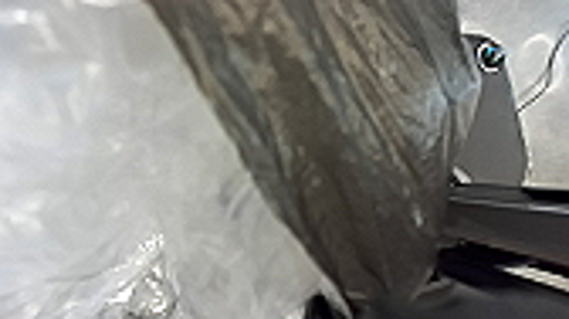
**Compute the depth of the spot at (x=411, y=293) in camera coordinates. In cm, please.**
13.7 cm.

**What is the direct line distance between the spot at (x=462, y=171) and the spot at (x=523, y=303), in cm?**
49.4 cm.

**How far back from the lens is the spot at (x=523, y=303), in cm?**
8.5 cm.

